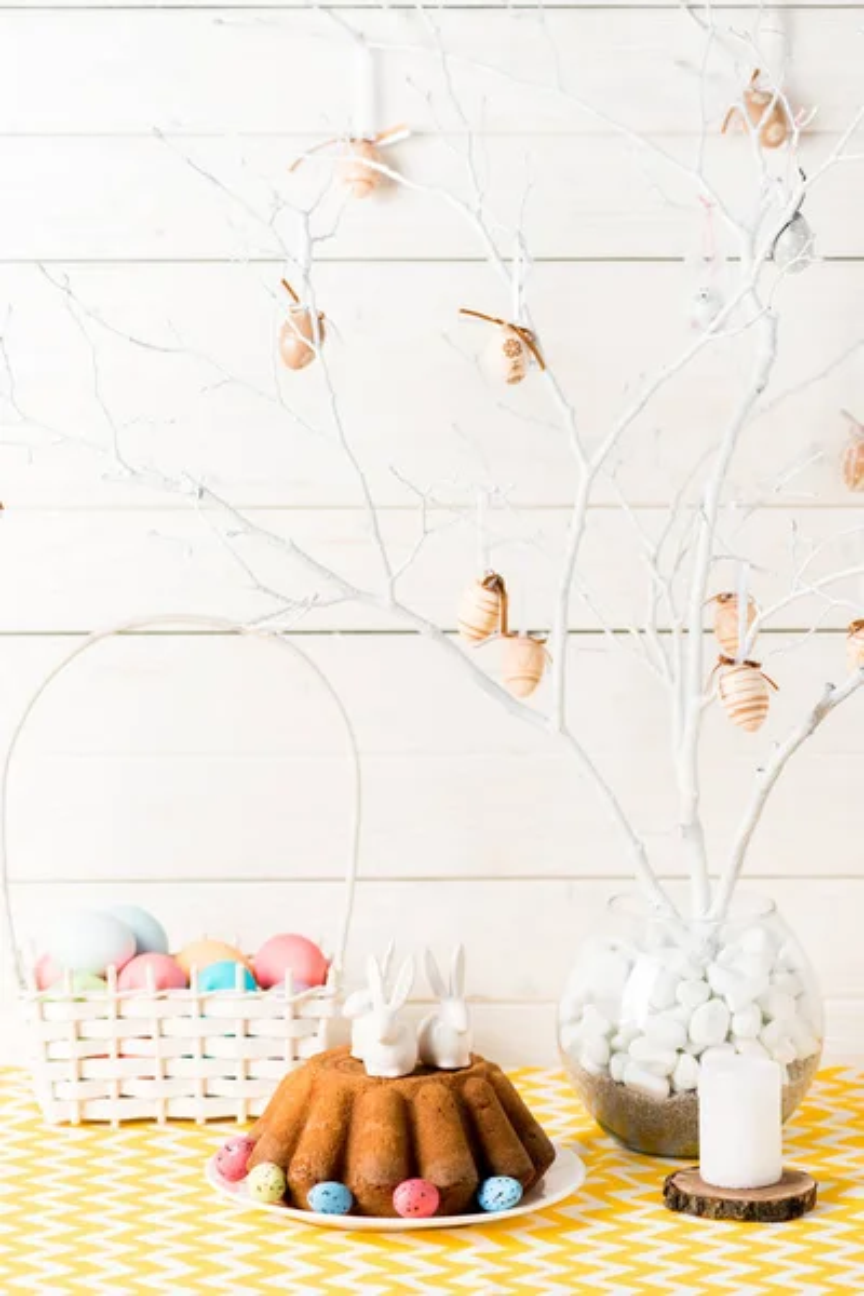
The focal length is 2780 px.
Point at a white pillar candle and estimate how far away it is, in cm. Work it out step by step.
Pixel: (739, 1122)
Edges: (737, 1055), (741, 1186)
Span in the image = √((741 − 737)² + (1186 − 1055)²) = 131 px
Actual span ≈ 9.5 cm
Depth = focal length × actual span / span in the image = 2780 × 9.5 / 131 = 201.6 cm
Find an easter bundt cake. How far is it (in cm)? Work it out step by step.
Pixel: (398, 1132)
Edges: (253, 1128), (547, 1139)
Span in the image = √((547 − 253)² + (1139 − 1128)²) = 294 px
Actual span ≈ 21.2 cm
Depth = focal length × actual span / span in the image = 2780 × 21.2 / 294 = 200.5 cm
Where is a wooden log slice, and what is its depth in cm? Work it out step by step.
Pixel: (741, 1197)
Edges: (664, 1195), (815, 1202)
Span in the image = √((815 − 664)² + (1202 − 1195)²) = 151 px
Actual span ≈ 10.8 cm
Depth = focal length × actual span / span in the image = 2780 × 10.8 / 151 = 198.8 cm
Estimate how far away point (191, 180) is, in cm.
241.4
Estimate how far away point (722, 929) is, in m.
2.135
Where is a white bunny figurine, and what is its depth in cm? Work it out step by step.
Pixel: (389, 1027)
Edges: (387, 1078), (407, 960)
Span in the image = √((407 − 387)² + (1078 − 960)²) = 120 px
Actual span ≈ 8.8 cm
Depth = focal length × actual span / span in the image = 2780 × 8.8 / 120 = 203.9 cm
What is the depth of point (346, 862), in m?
2.433
